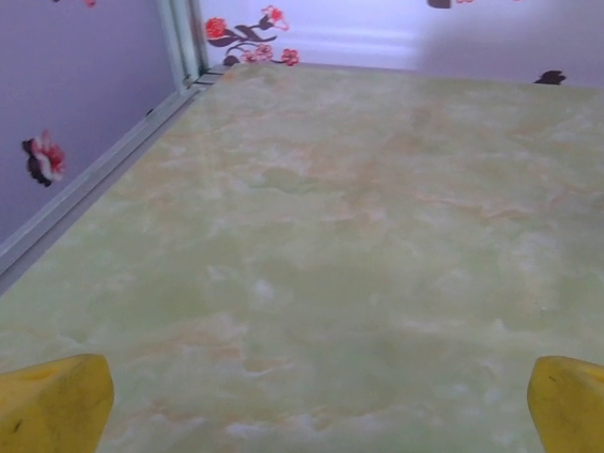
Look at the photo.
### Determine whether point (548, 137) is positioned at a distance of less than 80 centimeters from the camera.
yes

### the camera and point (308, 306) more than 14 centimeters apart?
yes

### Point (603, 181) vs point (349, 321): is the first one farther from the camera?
yes

